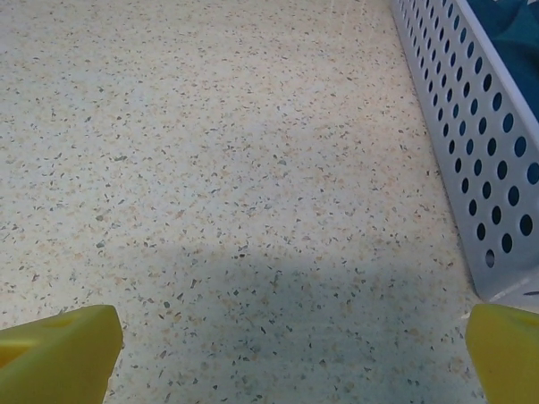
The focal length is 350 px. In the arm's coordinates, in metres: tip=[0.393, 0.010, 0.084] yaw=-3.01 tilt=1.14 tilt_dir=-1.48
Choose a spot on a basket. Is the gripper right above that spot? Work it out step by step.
Basket: pixel (507, 180)
Going straight down, the gripper lands at: (279, 378)
Error right in the picture ≈ 0.096 m
Error up in the picture ≈ 0.067 m
Picture right, in the arm's axes = (cos(yaw), sin(yaw)) = (cos(-3.01), sin(-3.01)) = (-0.991, -0.131)
Picture up, in the arm's axes = (-sin(yaw), cos(yaw)) = (0.131, -0.991)
Move = error right * picture right + error up * picture up = 0.096 * (-0.991, -0.131) + 0.067 * (0.131, -0.991) = (-0.086, -0.079) m
Target = tip + move = (0.393, 0.010) + (-0.086, -0.079) = (0.307, -0.069) m
Distance to move = sqrt((-0.086)^2 + (-0.079)^2) = 0.117 m
Lined up (within 0.02 m)? 0.117 >= 0.02, so no
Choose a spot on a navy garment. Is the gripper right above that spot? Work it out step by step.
Navy garment: pixel (531, 35)
Going straight down, the gripper lands at: (279, 378)
Error right in the picture ≈ 0.178 m
Error up in the picture ≈ 0.215 m
Picture right, in the arm's axes = (cos(yaw), sin(yaw)) = (cos(-3.01), sin(-3.01)) = (-0.991, -0.131)
Picture up, in the arm's axes = (-sin(yaw), cos(yaw)) = (0.131, -0.991)
Move = error right * picture right + error up * picture up = 0.178 * (-0.991, -0.131) + 0.215 * (0.131, -0.991) = (-0.148, -0.236) m
Target = tip + move = (0.393, 0.010) + (-0.148, -0.236) = (0.245, -0.226) m
Distance to move = sqrt((-0.148)^2 + (-0.236)^2) = 0.279 m
Lined up (within 0.02 m)? 0.279 >= 0.02, so no
